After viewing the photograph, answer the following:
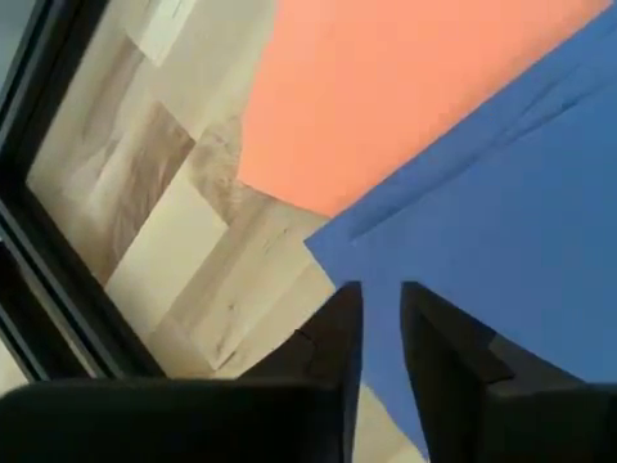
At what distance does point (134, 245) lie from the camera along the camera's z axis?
0.870 ft

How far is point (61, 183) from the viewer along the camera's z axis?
0.294 m

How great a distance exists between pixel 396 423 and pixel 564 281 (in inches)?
3.86

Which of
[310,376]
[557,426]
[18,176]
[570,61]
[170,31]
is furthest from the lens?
[18,176]

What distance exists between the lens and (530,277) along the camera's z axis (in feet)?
0.520

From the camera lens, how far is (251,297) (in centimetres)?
22.5

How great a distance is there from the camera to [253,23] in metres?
0.210

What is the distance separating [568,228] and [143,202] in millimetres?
226

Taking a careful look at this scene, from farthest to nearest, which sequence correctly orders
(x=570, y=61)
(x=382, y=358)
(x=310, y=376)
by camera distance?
(x=382, y=358) > (x=570, y=61) > (x=310, y=376)

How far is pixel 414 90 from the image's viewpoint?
0.574 ft

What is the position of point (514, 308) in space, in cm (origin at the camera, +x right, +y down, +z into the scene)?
(8.4, 3.1, 16.2)

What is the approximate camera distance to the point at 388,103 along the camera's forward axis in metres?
0.181

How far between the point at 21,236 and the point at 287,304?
0.719 feet

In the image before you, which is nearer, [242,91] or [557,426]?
[557,426]

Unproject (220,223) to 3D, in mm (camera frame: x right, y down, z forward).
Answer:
(-47, -5, 231)

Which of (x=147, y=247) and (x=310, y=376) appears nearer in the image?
(x=310, y=376)

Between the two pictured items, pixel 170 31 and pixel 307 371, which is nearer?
pixel 307 371

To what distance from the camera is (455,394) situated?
0.224 feet

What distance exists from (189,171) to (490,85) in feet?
0.527

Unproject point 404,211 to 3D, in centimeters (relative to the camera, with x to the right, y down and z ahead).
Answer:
(4.2, -0.9, 17.9)

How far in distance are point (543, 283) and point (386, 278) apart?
64 mm

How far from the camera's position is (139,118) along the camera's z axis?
25.3 cm
